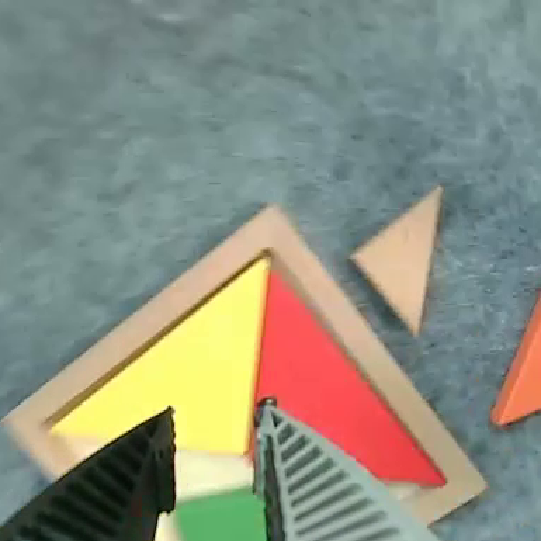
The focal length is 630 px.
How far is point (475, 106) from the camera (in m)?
0.194
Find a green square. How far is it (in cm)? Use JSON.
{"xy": [219, 526], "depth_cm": 22.4}
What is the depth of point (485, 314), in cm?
20.9
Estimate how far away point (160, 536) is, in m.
0.232
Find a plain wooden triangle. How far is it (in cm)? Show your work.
Position in the image: (395, 259)
Edges: (357, 249), (430, 261)
Size in the image = sqrt((430 - 357)**2 + (261 - 249)**2) = 74 px
True size ~ 2.3 cm
Distance = focal length * true size / size in the image = 630 * 2.3 / 74 = 19.6 cm
